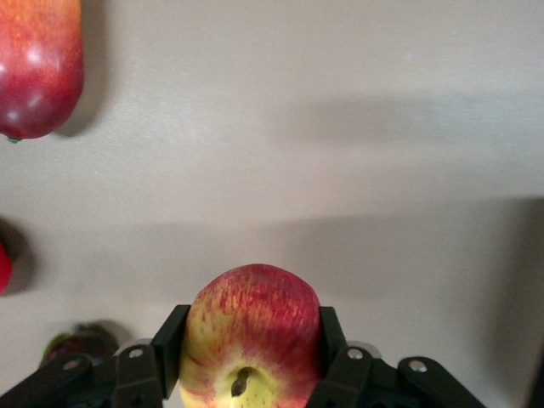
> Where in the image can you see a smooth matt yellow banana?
no smooth matt yellow banana in view
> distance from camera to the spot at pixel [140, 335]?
29.1 centimetres
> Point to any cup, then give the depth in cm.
not in view
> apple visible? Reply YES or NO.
YES
